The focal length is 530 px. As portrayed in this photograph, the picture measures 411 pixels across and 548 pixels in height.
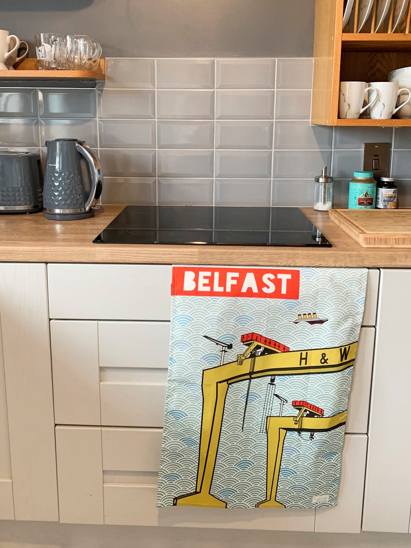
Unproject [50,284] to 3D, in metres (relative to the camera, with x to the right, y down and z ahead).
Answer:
(-0.35, 0.02, 1.21)

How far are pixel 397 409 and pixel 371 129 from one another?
908mm

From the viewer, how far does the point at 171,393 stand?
121 cm

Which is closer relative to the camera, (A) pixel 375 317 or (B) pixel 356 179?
(A) pixel 375 317

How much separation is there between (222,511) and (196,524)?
7 centimetres

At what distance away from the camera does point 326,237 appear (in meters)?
1.32

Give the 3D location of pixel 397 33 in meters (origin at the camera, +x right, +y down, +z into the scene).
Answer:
(0.53, -0.66, 1.44)

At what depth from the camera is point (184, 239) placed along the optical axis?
1.25 m

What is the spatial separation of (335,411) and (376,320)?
9.0 inches

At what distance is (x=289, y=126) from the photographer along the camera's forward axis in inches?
66.9

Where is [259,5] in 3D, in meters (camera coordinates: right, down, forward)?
(0.17, -0.83, 1.62)

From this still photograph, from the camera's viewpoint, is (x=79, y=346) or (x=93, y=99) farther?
(x=93, y=99)

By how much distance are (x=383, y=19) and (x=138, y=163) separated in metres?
0.84

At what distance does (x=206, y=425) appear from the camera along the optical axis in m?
1.22

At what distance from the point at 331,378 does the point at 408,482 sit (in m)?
0.36

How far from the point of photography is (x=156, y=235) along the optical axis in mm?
1302

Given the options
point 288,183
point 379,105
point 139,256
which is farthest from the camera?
point 288,183

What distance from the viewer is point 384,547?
4.61 ft

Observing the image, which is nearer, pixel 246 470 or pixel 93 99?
pixel 246 470

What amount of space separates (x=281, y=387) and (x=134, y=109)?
3.34ft

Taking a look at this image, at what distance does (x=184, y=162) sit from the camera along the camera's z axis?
1742mm

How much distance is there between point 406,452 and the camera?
4.15ft

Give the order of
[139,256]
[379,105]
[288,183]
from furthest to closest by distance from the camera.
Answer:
[288,183]
[379,105]
[139,256]
